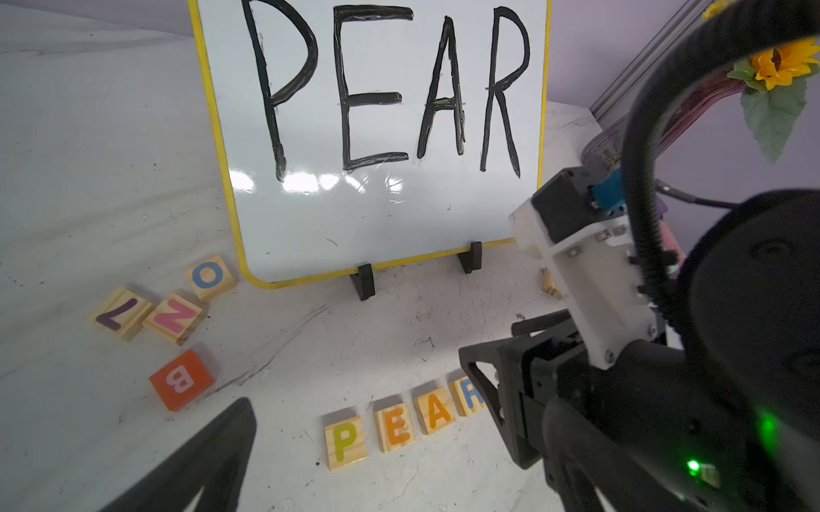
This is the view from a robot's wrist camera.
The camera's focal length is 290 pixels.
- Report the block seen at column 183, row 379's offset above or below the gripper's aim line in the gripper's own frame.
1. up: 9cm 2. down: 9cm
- 2
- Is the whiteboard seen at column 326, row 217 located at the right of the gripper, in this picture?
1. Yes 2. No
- 2
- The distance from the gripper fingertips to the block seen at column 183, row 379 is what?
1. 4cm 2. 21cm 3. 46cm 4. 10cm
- 2
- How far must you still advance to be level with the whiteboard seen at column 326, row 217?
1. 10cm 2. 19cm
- 2
